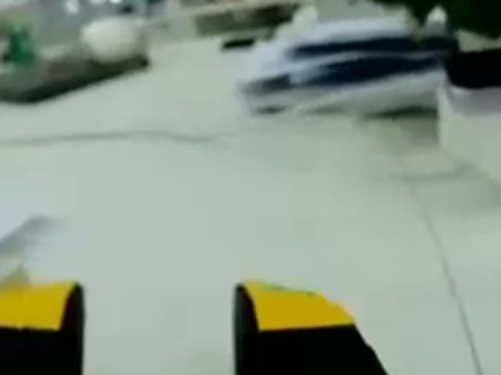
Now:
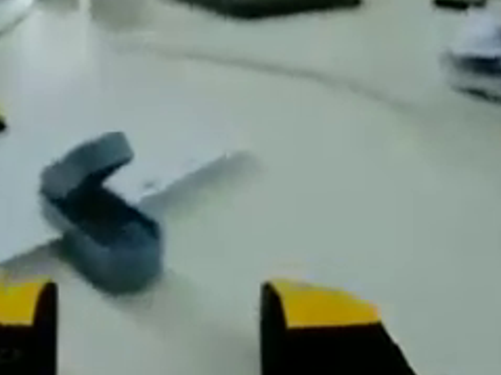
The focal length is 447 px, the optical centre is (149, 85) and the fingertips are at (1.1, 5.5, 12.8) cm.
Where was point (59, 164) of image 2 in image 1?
out of view
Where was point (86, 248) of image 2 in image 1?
out of view
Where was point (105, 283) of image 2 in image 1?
out of view
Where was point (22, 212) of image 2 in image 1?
out of view
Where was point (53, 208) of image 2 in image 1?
out of view
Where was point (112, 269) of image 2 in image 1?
out of view
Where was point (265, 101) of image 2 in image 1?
[61, 168]
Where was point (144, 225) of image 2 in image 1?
out of view
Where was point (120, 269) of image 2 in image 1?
out of view
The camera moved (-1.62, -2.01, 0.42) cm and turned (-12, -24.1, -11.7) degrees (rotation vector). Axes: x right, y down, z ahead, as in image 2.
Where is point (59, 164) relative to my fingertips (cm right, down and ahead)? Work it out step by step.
Match in image 1: out of view, so can't triangulate
Depth by eye ≈ 16.9 cm
Right of the camera = (x − centre x) × depth / focal length = (59 − 149) × 16.9 / 447 = -3.4 cm
Down from the camera = (y − centre y) × depth / focal length = (164 − 85) × 16.9 / 447 = 3.0 cm
From the fingertips = (right, down, depth) − fingertips = (-3.4, 3.0, 16.9) − (1.1, 5.5, 12.8) = (-4.5, -2.5, 4.1) cm
Would closing now pinch that exact spot? no
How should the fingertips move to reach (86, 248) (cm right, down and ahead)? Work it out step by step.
Match in image 1: out of view, so can't triangulate
Depth by eye ≈ 16.0 cm
Right of the camera ≈ -2.4 cm
Down from the camera ≈ 6.2 cm
From the fingertips = (right, down, depth) − fingertips = (-2.4, 6.2, 16.0) − (1.1, 5.5, 12.8) = (-3.5, 0.7, 3.2) cm
Would closing now pinch that exact spot? no
